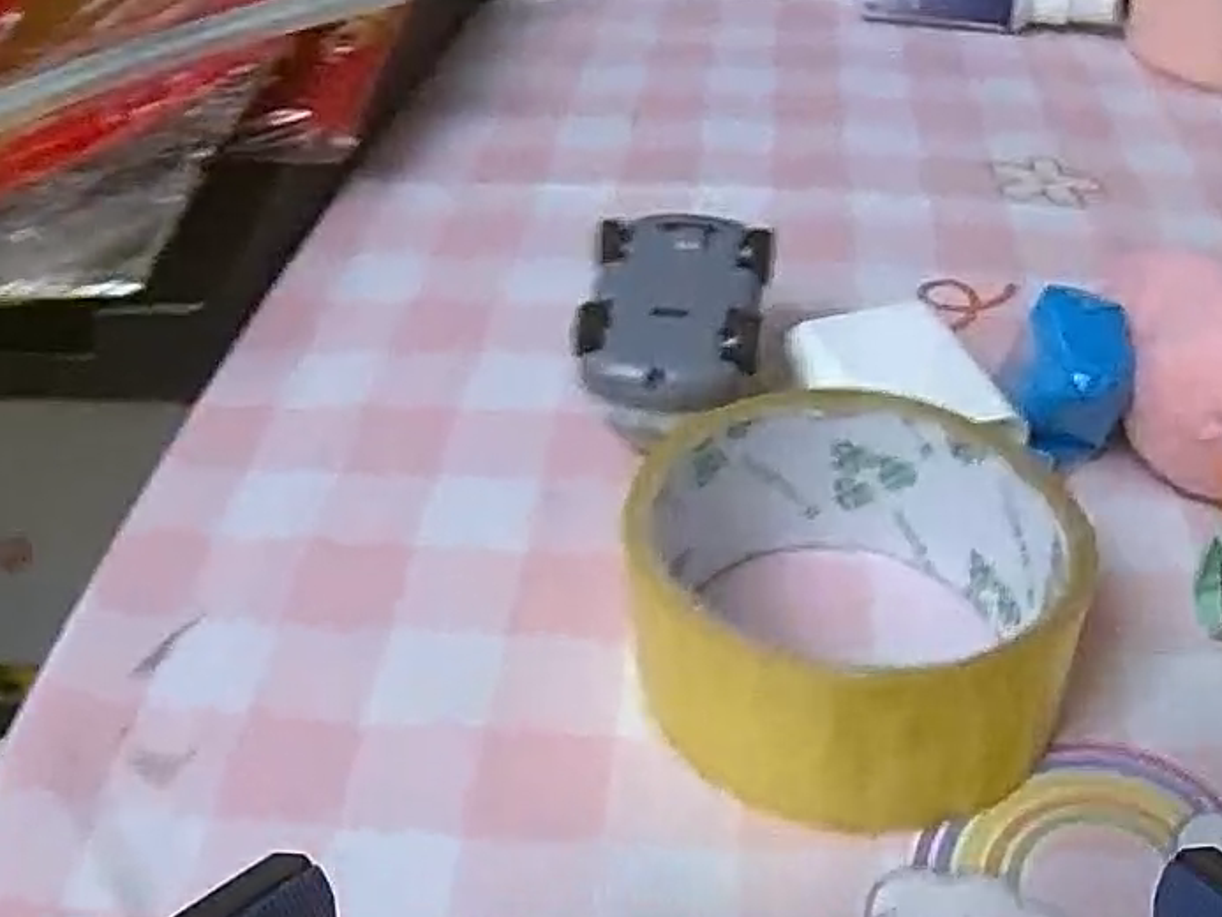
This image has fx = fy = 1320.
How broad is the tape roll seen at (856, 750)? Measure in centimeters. 8.7 cm
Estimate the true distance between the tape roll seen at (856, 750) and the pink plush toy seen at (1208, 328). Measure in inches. 5.6 in
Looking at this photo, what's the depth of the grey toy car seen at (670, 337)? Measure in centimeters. 30.5 cm
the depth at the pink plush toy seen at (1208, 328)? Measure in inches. 11.8 in
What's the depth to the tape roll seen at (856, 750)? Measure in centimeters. 23.7 cm
